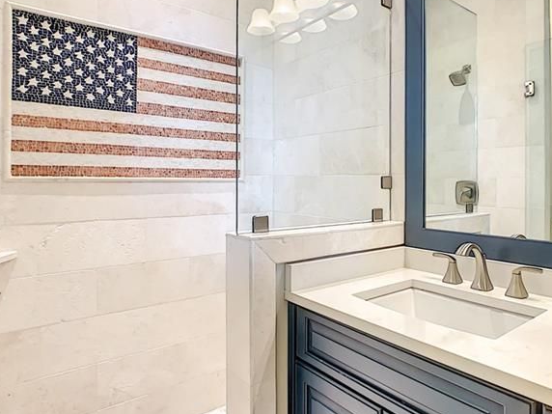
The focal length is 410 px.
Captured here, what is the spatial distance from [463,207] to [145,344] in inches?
62.8

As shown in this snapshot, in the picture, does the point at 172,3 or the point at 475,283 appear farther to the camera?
the point at 172,3

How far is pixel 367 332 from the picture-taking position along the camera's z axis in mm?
1043

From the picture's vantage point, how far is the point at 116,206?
6.44 feet

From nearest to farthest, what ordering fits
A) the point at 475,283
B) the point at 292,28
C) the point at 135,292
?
the point at 475,283 → the point at 292,28 → the point at 135,292

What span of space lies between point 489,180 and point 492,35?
54 cm

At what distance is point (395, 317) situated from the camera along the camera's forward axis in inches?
40.9

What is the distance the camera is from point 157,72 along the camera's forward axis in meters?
2.04

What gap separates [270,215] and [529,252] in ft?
2.80

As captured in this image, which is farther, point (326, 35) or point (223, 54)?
point (223, 54)

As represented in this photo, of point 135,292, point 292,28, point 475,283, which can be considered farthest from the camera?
point 135,292

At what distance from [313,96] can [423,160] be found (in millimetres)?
547

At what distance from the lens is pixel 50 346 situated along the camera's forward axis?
185cm

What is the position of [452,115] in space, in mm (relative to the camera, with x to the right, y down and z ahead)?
(697, -363, 1542)

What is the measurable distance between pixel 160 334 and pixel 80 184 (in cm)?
81

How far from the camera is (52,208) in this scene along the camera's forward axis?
1822mm

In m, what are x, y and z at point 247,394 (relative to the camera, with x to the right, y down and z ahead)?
(-0.08, 0.59, 1.32)

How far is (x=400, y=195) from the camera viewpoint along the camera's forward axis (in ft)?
5.43

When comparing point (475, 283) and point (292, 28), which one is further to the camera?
point (292, 28)

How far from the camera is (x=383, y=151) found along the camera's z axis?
1.71 meters

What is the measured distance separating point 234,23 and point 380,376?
77.4 inches

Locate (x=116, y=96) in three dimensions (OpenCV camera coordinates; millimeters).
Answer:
(-720, -508, 1937)

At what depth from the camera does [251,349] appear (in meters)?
1.30
